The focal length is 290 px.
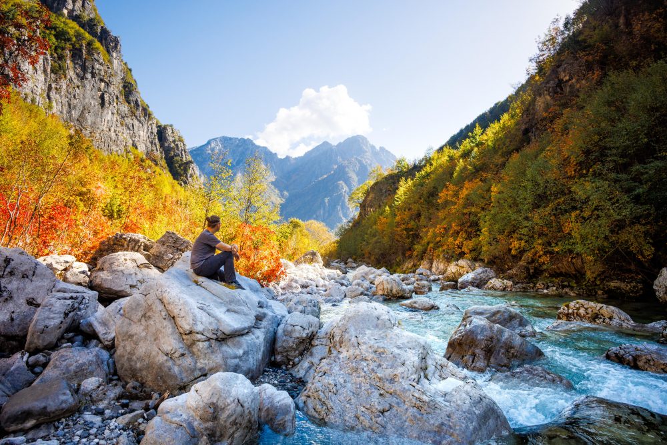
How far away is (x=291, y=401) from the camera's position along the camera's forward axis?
16.6 ft

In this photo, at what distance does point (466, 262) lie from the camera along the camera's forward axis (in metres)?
25.8

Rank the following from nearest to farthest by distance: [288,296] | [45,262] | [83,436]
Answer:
[83,436] < [45,262] < [288,296]

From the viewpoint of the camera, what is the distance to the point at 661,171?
12.0m

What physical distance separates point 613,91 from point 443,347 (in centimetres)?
1656

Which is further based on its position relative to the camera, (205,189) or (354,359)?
(205,189)

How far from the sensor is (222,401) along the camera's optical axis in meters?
4.32

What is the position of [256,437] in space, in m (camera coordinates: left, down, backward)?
(1.20, 3.36, -4.49)

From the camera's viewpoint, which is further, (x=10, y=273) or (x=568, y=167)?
(x=568, y=167)

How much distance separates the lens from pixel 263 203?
2123cm

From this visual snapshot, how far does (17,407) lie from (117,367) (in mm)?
1710

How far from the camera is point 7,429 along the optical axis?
397 centimetres

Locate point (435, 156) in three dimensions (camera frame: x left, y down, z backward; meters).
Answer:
(-20.22, -13.04, -56.88)

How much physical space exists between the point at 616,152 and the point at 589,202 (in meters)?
2.60

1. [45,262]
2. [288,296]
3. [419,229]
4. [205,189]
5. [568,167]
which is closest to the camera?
[45,262]

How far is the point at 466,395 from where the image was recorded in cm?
505

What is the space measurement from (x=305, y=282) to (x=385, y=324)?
14.0 m

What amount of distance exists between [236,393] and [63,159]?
1596 cm

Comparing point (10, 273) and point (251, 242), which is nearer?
point (10, 273)

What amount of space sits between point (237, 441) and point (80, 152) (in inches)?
727

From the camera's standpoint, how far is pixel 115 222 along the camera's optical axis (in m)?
16.8

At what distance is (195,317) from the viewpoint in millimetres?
5727

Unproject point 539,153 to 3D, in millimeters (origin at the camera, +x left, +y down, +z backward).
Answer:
(-15618, -5214, -21859)
